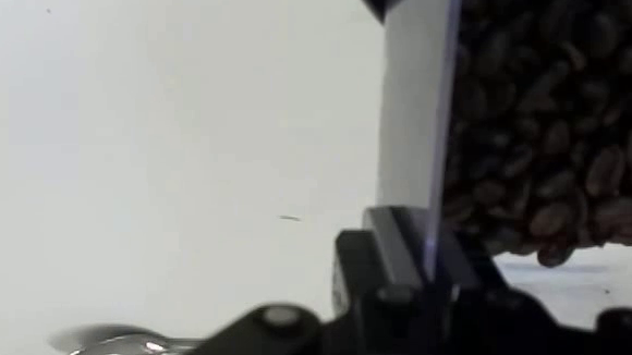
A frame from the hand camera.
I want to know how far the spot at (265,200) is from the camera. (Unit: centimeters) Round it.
roughly 46 cm
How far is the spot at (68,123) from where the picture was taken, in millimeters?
roughly 395 mm
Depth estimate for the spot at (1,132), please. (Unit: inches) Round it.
roughly 16 in
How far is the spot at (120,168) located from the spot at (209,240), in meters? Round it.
roughly 0.09 m
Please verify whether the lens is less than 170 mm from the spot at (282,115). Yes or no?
no
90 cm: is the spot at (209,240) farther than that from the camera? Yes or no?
no
